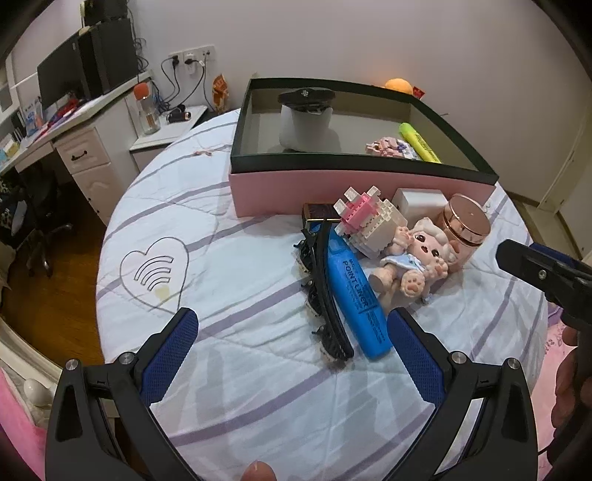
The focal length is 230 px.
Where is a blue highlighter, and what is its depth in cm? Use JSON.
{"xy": [355, 292], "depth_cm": 14.2}
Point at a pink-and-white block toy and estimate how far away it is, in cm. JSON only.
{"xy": [370, 222], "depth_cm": 15.3}
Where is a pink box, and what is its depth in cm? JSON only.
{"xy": [333, 189], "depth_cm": 17.5}
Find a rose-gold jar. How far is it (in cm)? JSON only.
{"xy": [468, 222], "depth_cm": 13.5}
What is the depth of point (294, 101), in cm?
15.4
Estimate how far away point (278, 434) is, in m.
0.096
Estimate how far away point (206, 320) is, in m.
0.136
